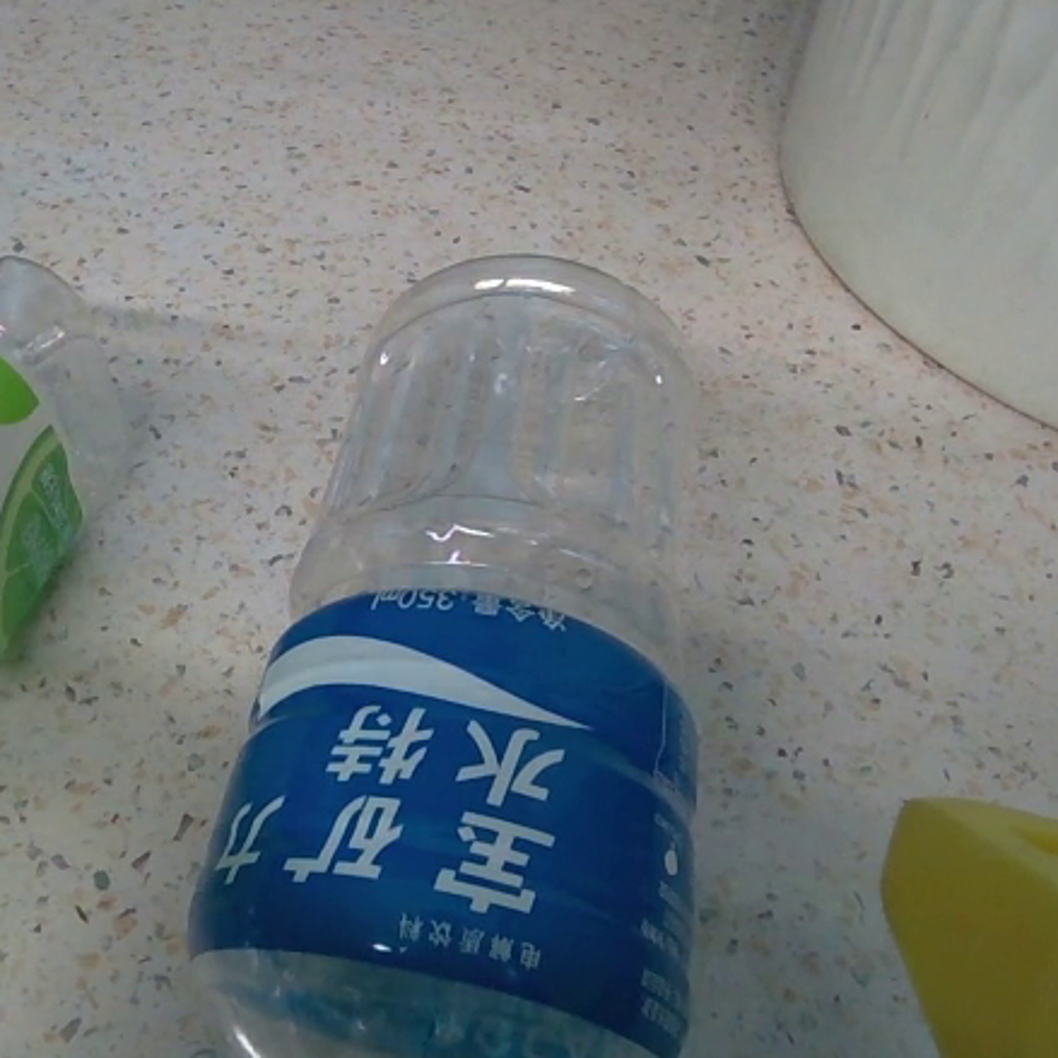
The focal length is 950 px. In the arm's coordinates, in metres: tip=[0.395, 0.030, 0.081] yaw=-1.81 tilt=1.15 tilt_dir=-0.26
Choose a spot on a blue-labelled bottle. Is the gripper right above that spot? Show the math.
Blue-labelled bottle: at (473, 731)
Spot straight below the gripper: (409, 895)
Offset right in the picture: about 0.007 m
Offset up in the picture: about 0.020 m
Picture right, in the arm's axes = (cos(yaw), sin(yaw)) = (cos(-1.81), sin(-1.81)) = (-0.237, -0.972)
Picture up, in the arm's axes = (-sin(yaw), cos(yaw)) = (0.972, -0.237)
Move = offset right * picture right + offset up * picture up = 0.007 * (-0.237, -0.972) + 0.020 * (0.972, -0.237) = (0.018, -0.012) m
Target = tip + move = (0.395, 0.030) + (0.018, -0.012) = (0.413, 0.018) m
Length of the move = sqrt(0.018^2 + (-0.012)^2) = 0.022 m
Lined up (within 0.02 m)? 0.022 >= 0.02, so no
